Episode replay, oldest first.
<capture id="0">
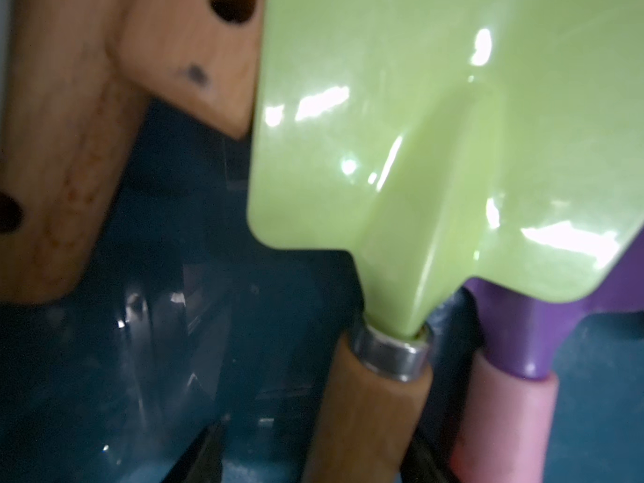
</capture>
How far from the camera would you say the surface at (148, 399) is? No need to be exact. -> 95mm.
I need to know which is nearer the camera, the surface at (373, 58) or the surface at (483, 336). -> The surface at (373, 58).
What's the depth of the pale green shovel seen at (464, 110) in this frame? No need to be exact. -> 50mm.
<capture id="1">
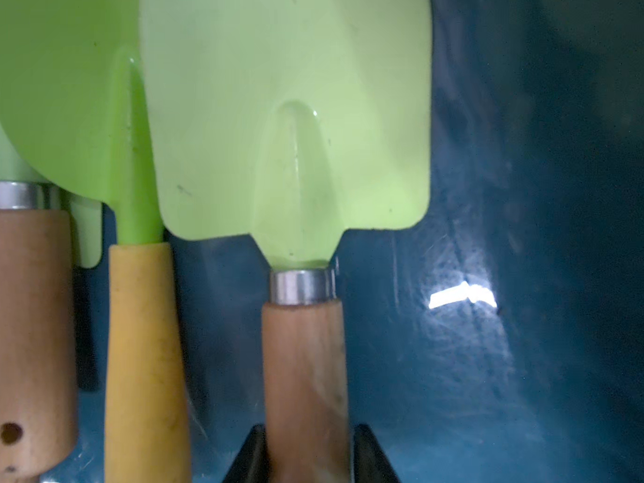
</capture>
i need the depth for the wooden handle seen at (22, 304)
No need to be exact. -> 92mm.
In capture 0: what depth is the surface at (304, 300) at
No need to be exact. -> 87mm.
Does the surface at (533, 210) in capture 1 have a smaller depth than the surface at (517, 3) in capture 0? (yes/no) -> No.
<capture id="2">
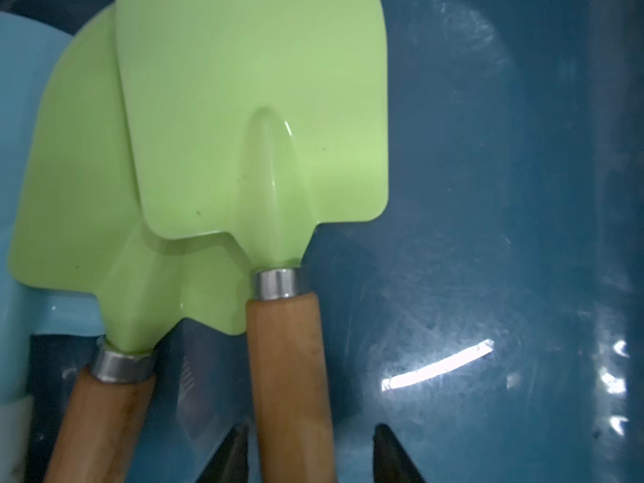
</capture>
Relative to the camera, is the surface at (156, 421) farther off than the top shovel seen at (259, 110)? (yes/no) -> Yes.
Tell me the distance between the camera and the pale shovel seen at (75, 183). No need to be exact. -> 82mm.
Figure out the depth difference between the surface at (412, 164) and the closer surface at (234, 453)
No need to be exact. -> 23mm.
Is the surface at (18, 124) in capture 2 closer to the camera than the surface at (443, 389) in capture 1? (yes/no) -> Yes.
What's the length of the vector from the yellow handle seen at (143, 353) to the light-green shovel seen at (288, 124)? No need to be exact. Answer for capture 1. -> 74mm.
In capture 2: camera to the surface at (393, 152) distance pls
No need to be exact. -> 100mm.
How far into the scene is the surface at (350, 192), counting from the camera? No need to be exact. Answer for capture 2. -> 89mm.
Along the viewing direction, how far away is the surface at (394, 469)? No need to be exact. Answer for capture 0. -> 76mm.
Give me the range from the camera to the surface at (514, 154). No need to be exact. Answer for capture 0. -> 53mm.
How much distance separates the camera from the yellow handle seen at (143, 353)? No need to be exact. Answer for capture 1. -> 91mm.
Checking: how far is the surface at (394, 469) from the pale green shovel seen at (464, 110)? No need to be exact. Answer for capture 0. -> 75mm.
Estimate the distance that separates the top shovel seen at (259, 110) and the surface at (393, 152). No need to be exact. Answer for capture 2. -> 43mm.
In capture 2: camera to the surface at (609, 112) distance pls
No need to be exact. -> 98mm.
